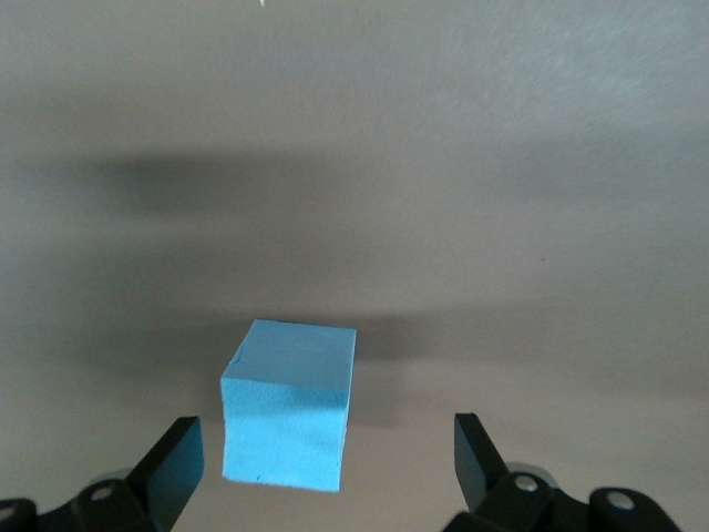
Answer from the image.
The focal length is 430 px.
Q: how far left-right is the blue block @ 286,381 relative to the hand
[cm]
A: 2.0 centimetres to the left
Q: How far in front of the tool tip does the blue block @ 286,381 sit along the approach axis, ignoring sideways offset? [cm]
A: 2.7 centimetres
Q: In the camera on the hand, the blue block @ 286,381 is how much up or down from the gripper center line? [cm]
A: 0.6 centimetres up
